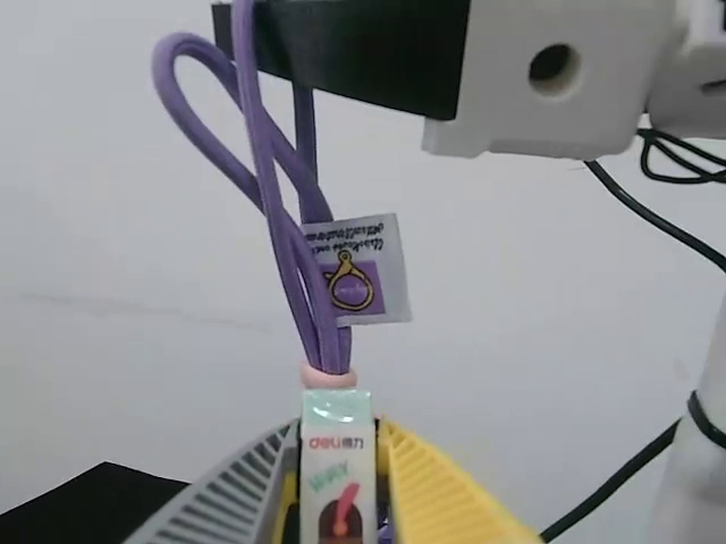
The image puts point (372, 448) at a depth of 0.139 m.
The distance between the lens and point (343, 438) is 0.139 m.
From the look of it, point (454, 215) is 0.694 m from the camera.
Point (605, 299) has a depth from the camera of 0.667 m.
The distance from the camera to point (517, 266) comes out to 0.685 m.
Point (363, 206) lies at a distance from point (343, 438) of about 0.598 m.
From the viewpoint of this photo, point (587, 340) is 0.672 m away.
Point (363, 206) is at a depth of 0.723 m.
